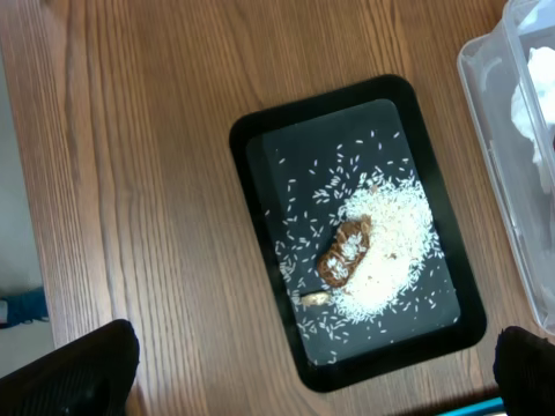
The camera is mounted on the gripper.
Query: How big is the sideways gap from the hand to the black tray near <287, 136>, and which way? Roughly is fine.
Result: Should be 0.03 m to the left.
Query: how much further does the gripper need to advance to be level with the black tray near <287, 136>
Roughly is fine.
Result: The black tray near <287, 136>: 0.32 m.
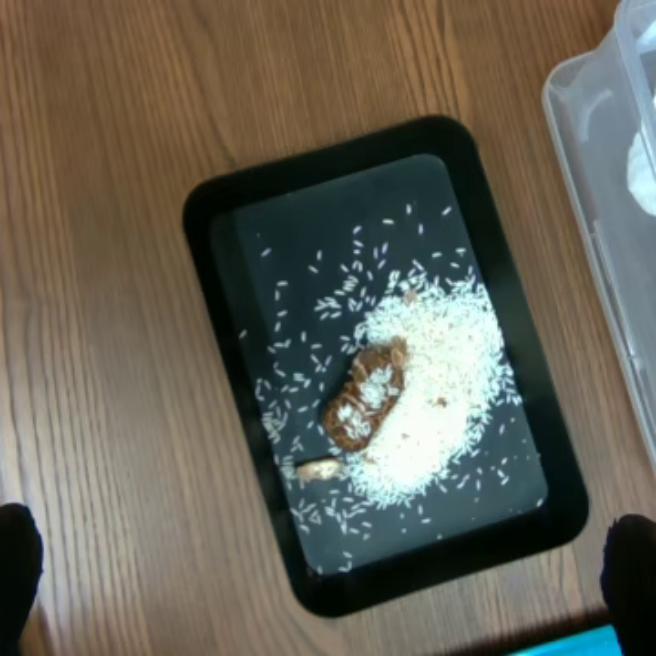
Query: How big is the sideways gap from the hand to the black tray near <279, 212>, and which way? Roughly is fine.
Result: Should be 0.03 m to the left.
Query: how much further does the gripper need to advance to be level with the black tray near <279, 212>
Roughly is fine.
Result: The black tray near <279, 212>: 0.32 m.
